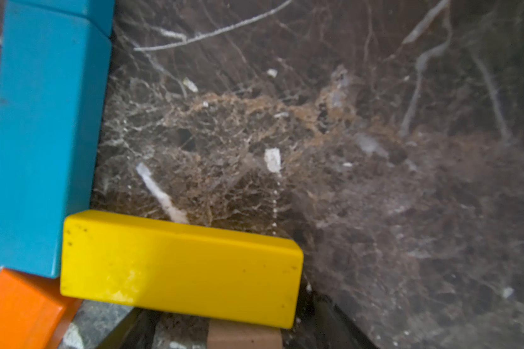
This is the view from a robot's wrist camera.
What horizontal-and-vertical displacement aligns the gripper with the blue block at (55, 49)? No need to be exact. 6 cm left, then 10 cm up
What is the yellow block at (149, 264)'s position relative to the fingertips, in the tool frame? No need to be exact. 3 cm left, then 3 cm up, then 0 cm back
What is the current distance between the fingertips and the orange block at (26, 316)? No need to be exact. 8 cm
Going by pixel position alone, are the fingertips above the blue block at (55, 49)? no
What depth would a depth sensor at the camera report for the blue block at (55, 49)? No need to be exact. 7 cm
